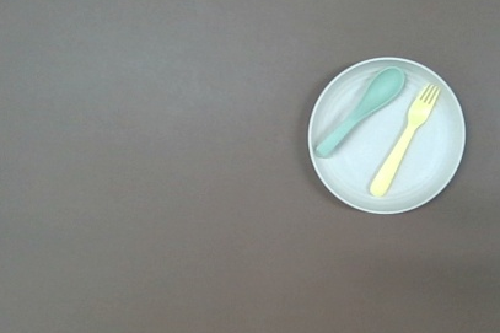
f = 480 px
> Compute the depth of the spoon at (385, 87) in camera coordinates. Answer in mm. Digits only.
610
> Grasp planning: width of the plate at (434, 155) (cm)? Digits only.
20.2
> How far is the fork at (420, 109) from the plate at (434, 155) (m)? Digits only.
0.062
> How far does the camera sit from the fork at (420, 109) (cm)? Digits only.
61.6
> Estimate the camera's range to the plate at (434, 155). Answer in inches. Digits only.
24.6
